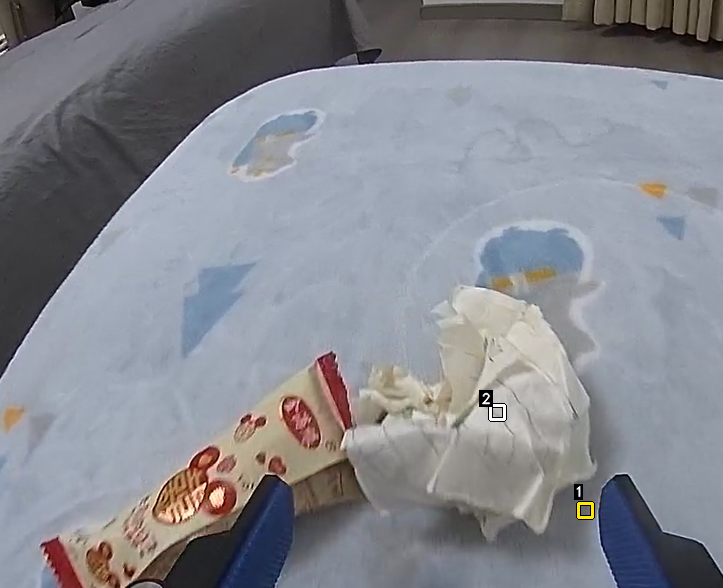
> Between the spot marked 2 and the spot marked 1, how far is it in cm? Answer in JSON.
{"result_cm": 4.9}
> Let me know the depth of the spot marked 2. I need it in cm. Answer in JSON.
{"result_cm": 13.7}
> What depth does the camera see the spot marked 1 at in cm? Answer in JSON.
{"result_cm": 14.9}
